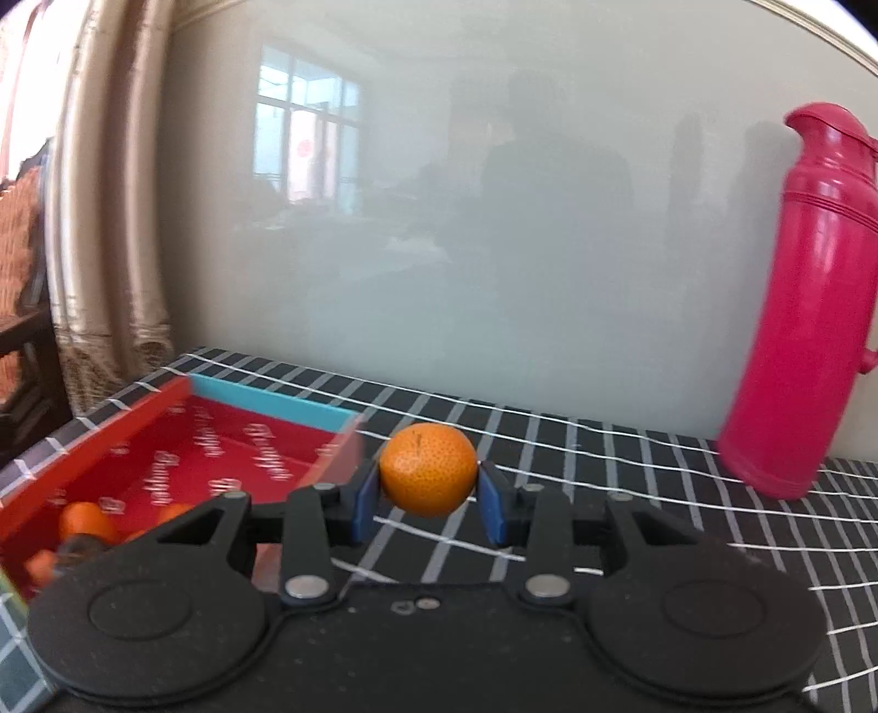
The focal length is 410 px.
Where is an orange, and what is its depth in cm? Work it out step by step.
Pixel: (428, 466)
Opposite edges: (428, 423), (428, 516)
Apparent size = 516 - 423 = 93 px
Actual size ≈ 3.1 cm
Distance from the camera = focal length · actual size / apparent size = 410 · 3.1 / 93 = 13.7 cm
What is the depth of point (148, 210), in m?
0.447
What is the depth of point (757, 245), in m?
0.313
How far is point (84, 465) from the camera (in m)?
0.203
